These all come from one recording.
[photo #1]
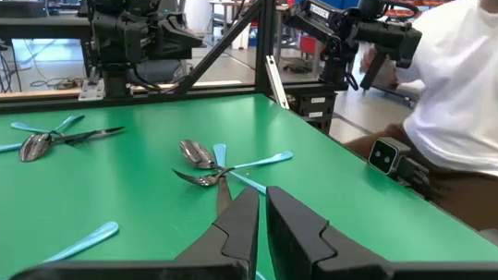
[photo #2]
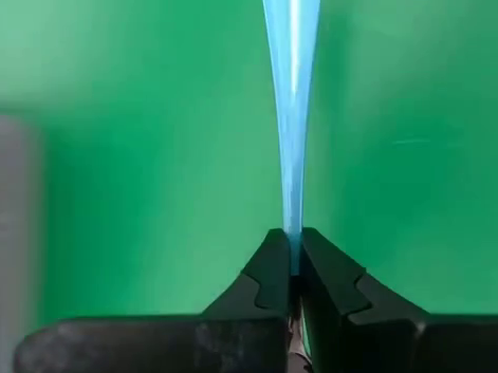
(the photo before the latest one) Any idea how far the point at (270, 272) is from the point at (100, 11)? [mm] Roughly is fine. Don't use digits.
Five hundred thirty-two millimetres.
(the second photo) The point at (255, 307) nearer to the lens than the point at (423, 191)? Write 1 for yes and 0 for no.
1
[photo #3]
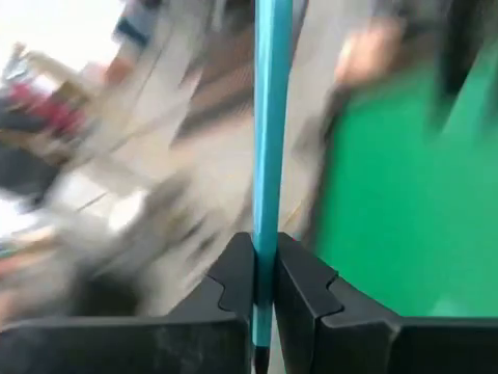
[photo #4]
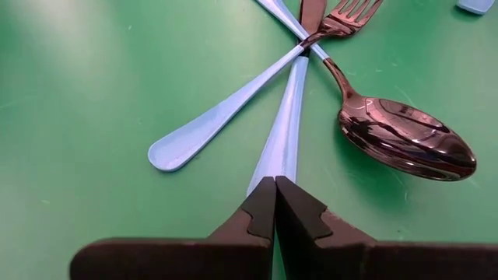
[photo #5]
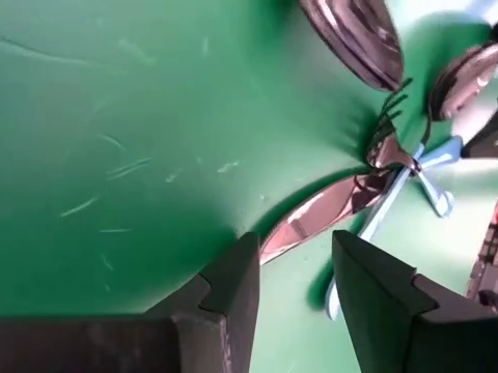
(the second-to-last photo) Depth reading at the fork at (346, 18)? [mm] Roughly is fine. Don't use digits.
One hundred sixty-eight millimetres.
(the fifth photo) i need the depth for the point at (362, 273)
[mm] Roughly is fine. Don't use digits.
Seventy-eight millimetres.
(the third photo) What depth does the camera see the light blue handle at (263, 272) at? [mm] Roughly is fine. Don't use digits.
Ninety millimetres.
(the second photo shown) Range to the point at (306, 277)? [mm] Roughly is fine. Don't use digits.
Eighty-four millimetres.
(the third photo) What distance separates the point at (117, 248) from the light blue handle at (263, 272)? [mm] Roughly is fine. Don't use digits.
Three thousand forty-three millimetres.
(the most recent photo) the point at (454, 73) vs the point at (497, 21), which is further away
The point at (497, 21).
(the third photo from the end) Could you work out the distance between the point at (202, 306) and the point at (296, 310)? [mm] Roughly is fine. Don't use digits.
Twenty-five millimetres.
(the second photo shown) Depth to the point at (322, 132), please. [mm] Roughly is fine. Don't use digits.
One hundred fifty-one millimetres.
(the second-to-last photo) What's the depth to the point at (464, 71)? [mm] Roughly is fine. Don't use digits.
One hundred fifty millimetres.
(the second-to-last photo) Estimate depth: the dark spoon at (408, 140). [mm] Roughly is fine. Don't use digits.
One hundred five millimetres.
